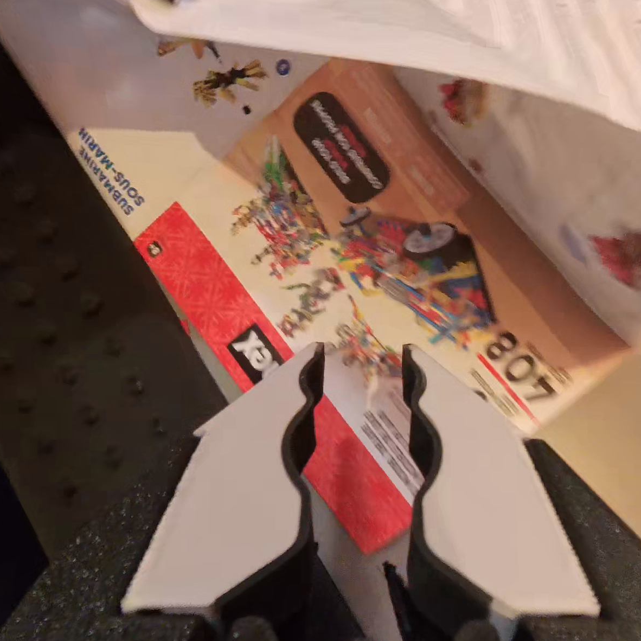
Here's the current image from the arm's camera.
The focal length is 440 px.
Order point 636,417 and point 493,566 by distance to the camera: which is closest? point 493,566
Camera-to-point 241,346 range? approx. 8.3 inches
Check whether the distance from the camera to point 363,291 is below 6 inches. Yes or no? no
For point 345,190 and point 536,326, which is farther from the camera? point 345,190
